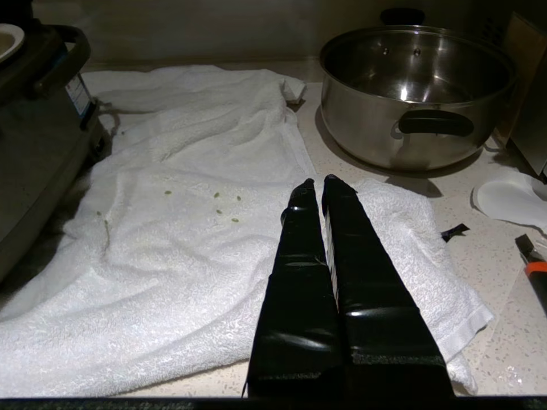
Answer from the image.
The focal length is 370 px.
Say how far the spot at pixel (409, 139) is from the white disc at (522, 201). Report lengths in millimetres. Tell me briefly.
158 millimetres
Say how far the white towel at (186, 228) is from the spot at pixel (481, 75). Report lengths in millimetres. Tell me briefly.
450 millimetres
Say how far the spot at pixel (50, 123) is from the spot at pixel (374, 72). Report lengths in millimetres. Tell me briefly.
442 millimetres
